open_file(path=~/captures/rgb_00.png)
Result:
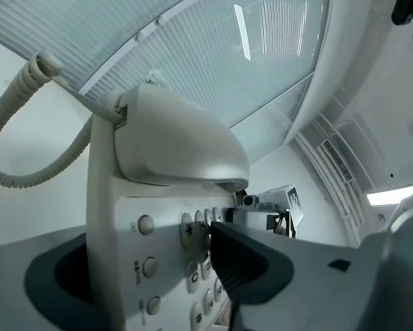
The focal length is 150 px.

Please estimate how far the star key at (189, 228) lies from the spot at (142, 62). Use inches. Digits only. 26.2
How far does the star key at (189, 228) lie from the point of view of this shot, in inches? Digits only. 3.3
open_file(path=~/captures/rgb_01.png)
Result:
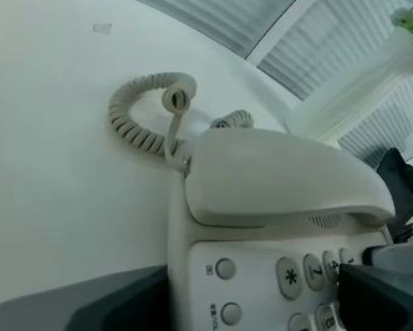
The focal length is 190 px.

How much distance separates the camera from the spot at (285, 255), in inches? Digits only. 3.1
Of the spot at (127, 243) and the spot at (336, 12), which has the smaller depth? spot at (127, 243)
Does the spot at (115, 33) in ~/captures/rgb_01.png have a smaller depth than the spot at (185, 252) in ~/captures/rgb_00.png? No
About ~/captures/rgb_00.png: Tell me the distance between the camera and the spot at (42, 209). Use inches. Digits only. 6.2
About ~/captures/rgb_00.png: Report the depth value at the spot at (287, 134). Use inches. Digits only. 114.8
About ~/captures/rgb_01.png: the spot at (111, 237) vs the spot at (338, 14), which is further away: spot at (338, 14)
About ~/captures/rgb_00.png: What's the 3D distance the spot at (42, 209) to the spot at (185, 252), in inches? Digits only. 11.3
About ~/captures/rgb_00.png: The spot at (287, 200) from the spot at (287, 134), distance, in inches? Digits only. 123.8
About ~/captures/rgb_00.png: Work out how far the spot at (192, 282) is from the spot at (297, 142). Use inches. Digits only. 157.6
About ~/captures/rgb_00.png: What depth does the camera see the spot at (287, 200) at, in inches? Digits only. 9.2
